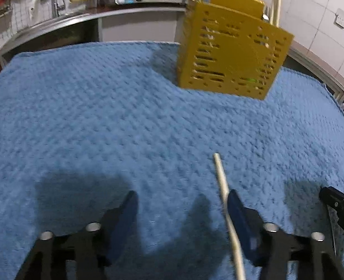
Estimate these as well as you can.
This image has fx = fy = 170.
In camera coordinates, the yellow slotted utensil holder at <230, 59> has a depth of 20.9 cm.
Seen from the camera, point <222, 204> lies at a depth of 14.1 cm.
From where the picture was taken, point <180, 262> is about 10.7 cm away.
Measured from the camera, the closer of point <180, 135> and point <74, 92> is point <180, 135>.
Comparing how far point <67, 119> and point <197, 193> are from the camera, the farther is point <67, 119>.
The distance between the lens and point <263, 218> is 13.4 cm.
The Euclidean distance from point <197, 193> to the yellow slotted utensil holder at <230, 59> measures 18.0 cm.
